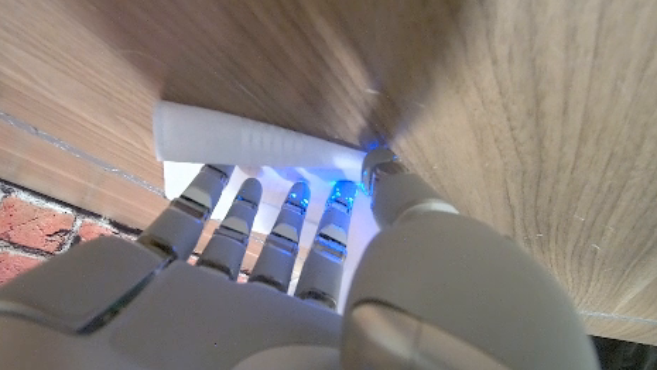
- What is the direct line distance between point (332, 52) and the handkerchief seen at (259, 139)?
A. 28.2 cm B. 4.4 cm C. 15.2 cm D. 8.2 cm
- B. 4.4 cm
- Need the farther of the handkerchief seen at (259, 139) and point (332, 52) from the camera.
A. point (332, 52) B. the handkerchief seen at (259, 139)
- B. the handkerchief seen at (259, 139)
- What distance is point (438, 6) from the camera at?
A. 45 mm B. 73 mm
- B. 73 mm
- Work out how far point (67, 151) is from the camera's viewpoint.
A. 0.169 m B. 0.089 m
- A. 0.169 m
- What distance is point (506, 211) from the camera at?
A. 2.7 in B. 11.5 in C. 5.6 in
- C. 5.6 in
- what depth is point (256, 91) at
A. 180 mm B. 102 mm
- B. 102 mm
